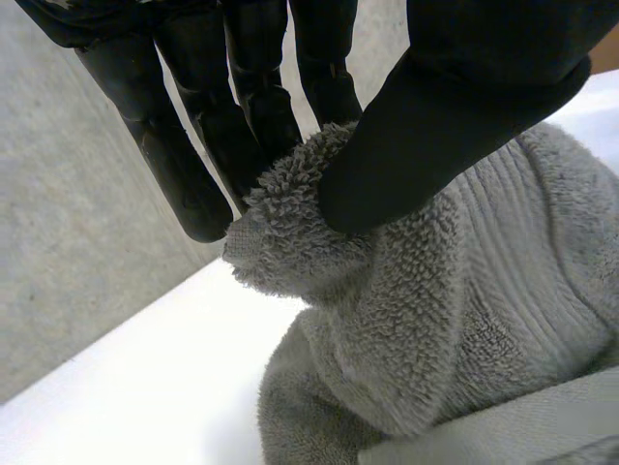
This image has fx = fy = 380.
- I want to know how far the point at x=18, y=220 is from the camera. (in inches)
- Roughly 19 inches.
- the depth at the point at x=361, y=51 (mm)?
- I'd say 781 millimetres.
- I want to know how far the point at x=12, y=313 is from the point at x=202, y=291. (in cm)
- They're about 24 centimetres apart.
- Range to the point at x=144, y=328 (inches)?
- The depth is 21 inches.
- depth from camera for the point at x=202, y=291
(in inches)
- That's 22 inches.
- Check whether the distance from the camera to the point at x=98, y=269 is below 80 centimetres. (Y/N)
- Y
